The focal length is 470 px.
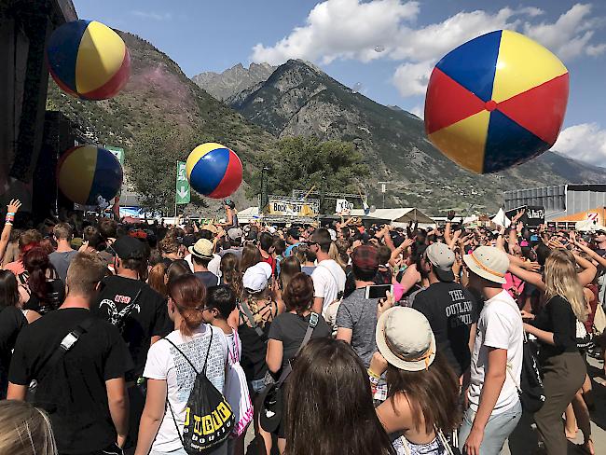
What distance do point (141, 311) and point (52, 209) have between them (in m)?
9.13

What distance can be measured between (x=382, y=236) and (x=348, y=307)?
16.5 ft

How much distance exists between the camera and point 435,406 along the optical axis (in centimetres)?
195

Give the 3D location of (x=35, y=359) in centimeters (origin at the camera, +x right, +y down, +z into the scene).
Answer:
(-134, 66, 235)

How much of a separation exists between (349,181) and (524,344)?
5036 cm

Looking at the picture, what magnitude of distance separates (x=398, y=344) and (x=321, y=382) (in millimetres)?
567

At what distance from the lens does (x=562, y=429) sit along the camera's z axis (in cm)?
352

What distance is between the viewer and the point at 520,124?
138 inches

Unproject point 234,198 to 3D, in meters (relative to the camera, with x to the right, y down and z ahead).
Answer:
(-10.26, -4.40, 70.12)

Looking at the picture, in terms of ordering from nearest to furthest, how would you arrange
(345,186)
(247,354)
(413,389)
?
(413,389) → (247,354) → (345,186)

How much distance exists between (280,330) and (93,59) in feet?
20.5

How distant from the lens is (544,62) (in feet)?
11.6

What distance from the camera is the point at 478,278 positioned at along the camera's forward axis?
304 centimetres

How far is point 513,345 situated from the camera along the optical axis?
116 inches

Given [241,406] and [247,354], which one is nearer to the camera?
[241,406]

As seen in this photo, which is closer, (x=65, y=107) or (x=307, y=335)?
(x=307, y=335)

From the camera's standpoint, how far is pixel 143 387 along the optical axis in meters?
3.70

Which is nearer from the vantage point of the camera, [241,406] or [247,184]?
[241,406]

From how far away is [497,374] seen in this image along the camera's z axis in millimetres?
2762

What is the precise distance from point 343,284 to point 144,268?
2257 mm

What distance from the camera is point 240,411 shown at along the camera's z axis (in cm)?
312

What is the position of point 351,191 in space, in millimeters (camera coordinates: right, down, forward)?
(5301, -3963, 51688)

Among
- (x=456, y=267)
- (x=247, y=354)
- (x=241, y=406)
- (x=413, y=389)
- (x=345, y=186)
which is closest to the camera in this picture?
(x=413, y=389)
